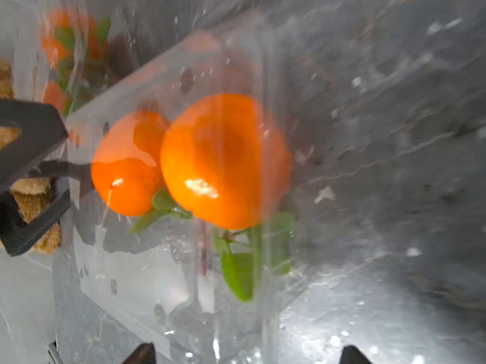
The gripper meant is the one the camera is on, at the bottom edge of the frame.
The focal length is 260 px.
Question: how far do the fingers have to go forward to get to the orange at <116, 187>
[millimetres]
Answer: 82 millimetres

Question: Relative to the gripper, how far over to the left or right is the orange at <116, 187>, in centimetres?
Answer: Left 8.2 centimetres

